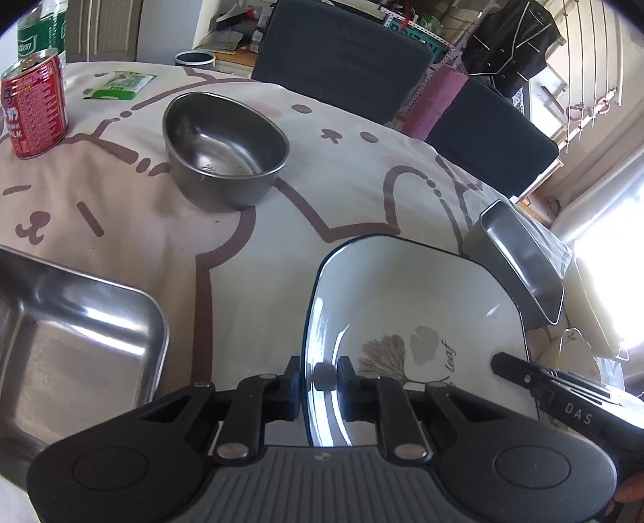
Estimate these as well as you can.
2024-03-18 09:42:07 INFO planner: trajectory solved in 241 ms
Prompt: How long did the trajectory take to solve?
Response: 241 ms

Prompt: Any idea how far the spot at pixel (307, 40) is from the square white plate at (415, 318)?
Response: It's about 694 mm.

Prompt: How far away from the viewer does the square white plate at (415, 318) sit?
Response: About 190 mm from the camera.

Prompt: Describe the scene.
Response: A black gripper reaches over a table covered with a pale cloth that has brown cartoon animal drawings. A white plate, a round metal bowl, metal trays and a red can sit on the table. Dark chairs and a white railing are in the background.

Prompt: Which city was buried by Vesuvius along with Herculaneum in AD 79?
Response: Pompeii was buried in that eruption.

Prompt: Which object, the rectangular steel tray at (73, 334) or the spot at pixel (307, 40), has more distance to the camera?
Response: The spot at pixel (307, 40).

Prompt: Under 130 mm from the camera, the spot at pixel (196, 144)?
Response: no

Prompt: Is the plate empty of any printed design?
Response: No, it has a printed plant design and some lettering on it.

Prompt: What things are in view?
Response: Plate, metal bowl, metal trays, red can, green packet, tablecloth, chairs, gripper

